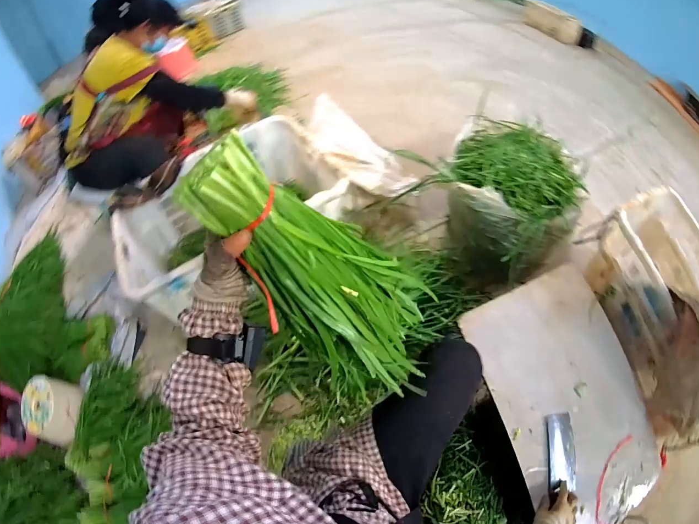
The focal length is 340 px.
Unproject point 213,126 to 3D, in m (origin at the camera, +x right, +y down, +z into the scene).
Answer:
(-0.529, -0.561, 1.209)

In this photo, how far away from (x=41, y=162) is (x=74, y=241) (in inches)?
41.02

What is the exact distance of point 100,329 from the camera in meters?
0.964

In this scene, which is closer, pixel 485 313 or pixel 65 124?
pixel 485 313

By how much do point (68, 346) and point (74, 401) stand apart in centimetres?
23.6

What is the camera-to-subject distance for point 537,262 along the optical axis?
1074 mm

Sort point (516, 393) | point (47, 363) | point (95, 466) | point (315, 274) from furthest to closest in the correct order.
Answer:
point (47, 363) > point (95, 466) > point (516, 393) > point (315, 274)

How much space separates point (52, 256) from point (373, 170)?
161.1 centimetres

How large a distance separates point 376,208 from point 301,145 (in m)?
0.369

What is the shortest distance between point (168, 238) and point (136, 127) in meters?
0.448

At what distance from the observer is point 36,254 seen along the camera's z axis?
1.162 m

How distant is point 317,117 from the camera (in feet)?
3.690

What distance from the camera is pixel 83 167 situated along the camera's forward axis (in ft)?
3.230

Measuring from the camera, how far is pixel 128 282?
0.721 meters

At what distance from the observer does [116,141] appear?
89.5 centimetres

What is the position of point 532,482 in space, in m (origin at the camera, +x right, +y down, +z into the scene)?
(0.408, 0.440, 0.518)

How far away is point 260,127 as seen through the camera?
107.1 cm

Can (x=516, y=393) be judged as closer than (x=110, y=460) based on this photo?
Yes

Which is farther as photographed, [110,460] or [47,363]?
[47,363]

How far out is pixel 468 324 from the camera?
2.332 ft

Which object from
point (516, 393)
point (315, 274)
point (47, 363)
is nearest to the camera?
point (315, 274)

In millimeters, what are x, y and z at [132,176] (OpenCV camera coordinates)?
(-689, -297, 906)

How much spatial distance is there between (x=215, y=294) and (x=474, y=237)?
0.949 meters
